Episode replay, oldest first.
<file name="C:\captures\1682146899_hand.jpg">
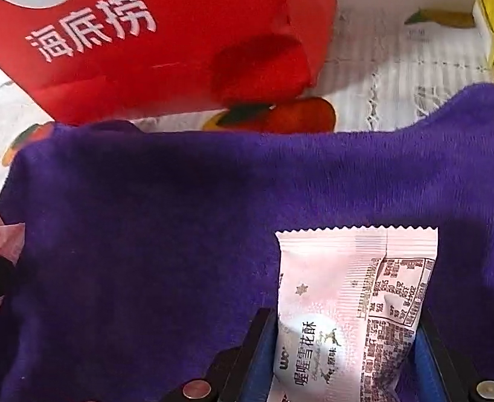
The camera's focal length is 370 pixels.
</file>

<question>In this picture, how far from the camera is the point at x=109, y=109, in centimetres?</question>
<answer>roughly 24.6 centimetres</answer>
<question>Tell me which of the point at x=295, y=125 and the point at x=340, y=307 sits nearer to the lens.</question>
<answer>the point at x=340, y=307</answer>
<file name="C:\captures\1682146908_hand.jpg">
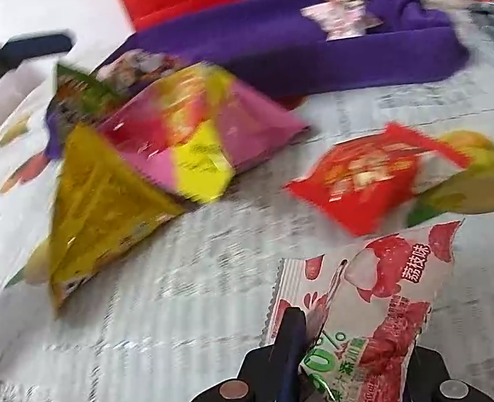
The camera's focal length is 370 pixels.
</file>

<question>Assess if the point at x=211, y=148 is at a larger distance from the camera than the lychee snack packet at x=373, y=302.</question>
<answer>yes</answer>
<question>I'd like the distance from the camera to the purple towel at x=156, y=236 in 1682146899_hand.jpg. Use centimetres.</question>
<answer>roughly 19.4 centimetres</answer>
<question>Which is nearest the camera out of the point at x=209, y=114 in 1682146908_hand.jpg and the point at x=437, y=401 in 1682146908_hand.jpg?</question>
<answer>the point at x=437, y=401 in 1682146908_hand.jpg</answer>
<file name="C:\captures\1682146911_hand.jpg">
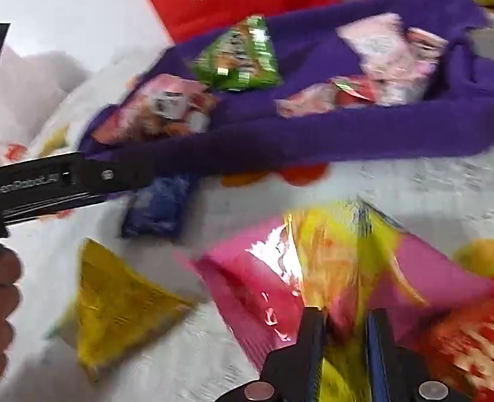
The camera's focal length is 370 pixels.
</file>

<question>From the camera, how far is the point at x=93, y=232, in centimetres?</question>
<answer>roughly 29.6 centimetres</answer>
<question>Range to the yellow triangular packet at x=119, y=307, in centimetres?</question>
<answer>roughly 17.6 centimetres</answer>
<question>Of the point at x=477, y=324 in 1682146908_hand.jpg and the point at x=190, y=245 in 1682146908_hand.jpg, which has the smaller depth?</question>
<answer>the point at x=477, y=324 in 1682146908_hand.jpg</answer>
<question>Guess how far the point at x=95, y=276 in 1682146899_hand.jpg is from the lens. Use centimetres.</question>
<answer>roughly 19.9 centimetres</answer>
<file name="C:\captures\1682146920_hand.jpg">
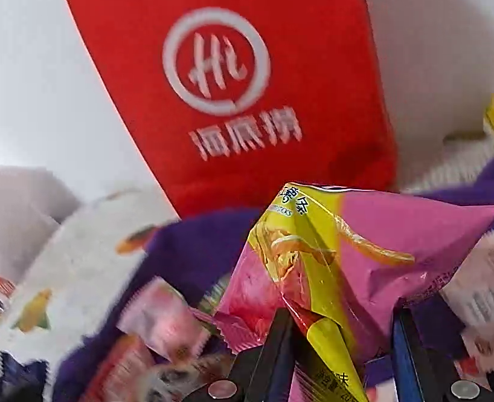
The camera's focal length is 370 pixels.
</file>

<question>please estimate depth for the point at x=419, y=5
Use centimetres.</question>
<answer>roughly 29.9 centimetres</answer>
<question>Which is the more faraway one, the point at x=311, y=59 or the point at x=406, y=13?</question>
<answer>the point at x=406, y=13</answer>
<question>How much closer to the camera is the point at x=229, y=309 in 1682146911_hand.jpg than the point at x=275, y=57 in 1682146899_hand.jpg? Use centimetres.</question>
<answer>4.1 centimetres</answer>
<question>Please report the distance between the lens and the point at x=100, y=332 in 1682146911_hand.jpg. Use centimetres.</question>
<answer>roughly 17.4 centimetres</answer>
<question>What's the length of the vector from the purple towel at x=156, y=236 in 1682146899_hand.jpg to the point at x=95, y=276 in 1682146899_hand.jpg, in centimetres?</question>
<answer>roughly 4.6 centimetres</answer>
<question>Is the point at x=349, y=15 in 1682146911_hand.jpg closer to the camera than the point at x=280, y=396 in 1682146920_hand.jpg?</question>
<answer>no</answer>
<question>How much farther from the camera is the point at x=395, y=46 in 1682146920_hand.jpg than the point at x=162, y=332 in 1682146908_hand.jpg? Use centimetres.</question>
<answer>17.9 centimetres</answer>
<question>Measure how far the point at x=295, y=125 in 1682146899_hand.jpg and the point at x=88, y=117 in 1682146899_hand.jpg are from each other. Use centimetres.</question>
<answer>roughly 15.9 centimetres</answer>
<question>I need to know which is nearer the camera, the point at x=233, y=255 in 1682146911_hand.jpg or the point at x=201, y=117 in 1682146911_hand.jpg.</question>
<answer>the point at x=233, y=255 in 1682146911_hand.jpg</answer>
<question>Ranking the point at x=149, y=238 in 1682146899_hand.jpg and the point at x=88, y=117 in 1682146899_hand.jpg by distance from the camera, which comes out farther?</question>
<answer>the point at x=88, y=117 in 1682146899_hand.jpg</answer>
